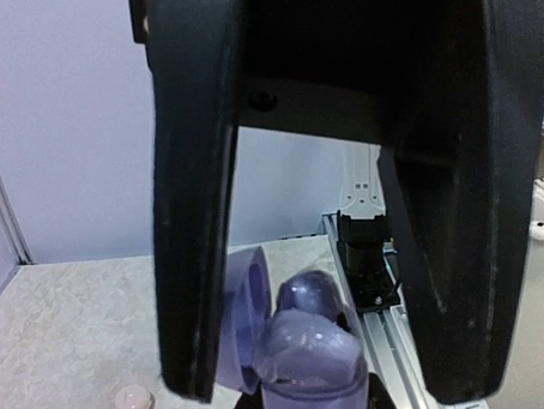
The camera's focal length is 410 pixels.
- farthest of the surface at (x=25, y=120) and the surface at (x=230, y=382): the surface at (x=25, y=120)
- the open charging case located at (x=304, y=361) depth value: 6.3 centimeters
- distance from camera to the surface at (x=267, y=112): 11.0 centimeters
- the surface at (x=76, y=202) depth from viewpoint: 83.2 centimeters
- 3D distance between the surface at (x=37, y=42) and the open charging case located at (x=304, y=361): 85.1 centimeters
